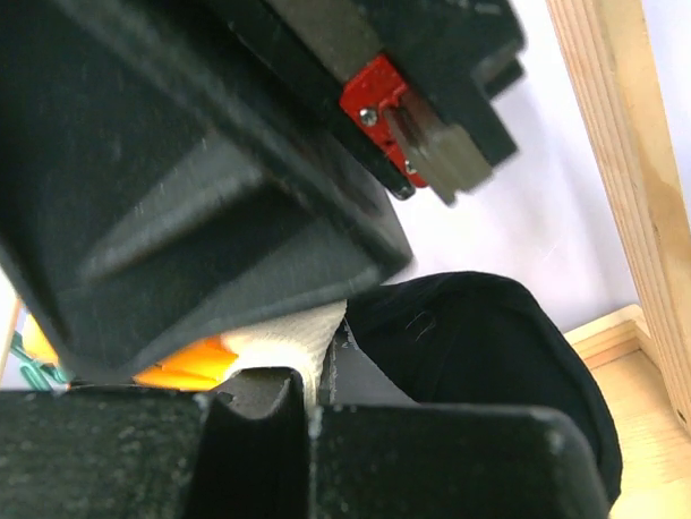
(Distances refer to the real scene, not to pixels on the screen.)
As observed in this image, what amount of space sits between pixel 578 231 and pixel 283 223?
0.395 metres

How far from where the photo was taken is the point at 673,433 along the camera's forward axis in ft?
1.212

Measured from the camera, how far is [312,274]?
0.072 meters

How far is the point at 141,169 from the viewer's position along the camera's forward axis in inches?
2.44

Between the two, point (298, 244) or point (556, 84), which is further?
point (556, 84)

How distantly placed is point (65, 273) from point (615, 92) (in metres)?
0.222

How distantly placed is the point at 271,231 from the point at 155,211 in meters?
0.017

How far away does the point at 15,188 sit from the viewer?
0.208 ft

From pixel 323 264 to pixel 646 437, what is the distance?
0.431m

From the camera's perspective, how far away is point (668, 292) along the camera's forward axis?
0.254m

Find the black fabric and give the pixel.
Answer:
(479, 342)

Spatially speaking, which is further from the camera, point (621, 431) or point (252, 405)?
point (621, 431)

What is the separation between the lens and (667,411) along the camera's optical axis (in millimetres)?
384

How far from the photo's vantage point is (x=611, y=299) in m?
0.433

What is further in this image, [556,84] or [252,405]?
[556,84]

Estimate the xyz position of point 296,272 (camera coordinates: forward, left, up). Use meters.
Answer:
(0.073, 0.008, -0.002)

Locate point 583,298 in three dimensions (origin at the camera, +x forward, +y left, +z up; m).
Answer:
(0.440, -0.237, -0.039)

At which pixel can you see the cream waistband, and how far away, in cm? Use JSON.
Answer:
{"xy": [284, 340], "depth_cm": 10.3}

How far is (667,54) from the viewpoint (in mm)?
305
